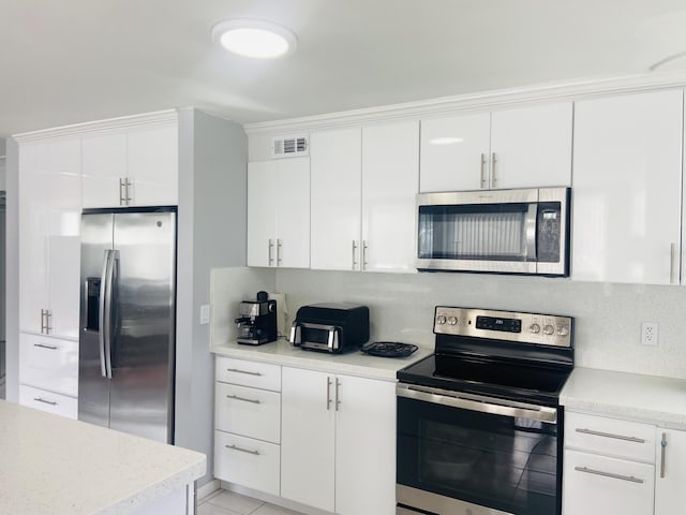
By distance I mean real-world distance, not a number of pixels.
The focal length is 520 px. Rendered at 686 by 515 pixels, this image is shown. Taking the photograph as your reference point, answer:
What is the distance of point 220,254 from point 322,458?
1.31 meters

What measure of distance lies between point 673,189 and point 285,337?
232cm

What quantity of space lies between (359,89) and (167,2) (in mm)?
1095

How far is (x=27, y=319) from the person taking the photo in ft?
12.4

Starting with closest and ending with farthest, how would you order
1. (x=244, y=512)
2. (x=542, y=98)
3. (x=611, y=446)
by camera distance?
(x=611, y=446), (x=542, y=98), (x=244, y=512)

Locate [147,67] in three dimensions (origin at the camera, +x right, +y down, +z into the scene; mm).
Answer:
(-847, -824, 2252)

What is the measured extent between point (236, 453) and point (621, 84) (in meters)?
2.79

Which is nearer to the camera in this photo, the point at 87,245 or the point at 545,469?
the point at 545,469

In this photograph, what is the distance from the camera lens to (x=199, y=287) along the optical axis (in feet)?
9.87

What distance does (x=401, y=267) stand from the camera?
2865mm

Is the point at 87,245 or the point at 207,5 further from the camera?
the point at 87,245

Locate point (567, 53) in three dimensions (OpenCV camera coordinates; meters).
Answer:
(0.87, -0.79, 2.02)

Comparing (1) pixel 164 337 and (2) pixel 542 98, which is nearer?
(2) pixel 542 98

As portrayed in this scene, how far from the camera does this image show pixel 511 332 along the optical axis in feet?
9.11

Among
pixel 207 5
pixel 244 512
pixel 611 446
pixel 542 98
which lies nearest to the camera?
pixel 207 5

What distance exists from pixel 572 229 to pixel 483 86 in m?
0.79

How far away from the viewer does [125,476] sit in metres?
1.33

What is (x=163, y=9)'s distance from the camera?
169 centimetres

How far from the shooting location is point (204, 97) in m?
2.70

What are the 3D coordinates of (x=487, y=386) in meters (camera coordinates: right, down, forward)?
(0.64, 0.57, 2.31)

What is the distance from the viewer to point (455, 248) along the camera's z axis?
2660 mm

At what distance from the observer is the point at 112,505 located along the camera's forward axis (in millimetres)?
1187

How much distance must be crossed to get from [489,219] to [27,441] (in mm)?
2080
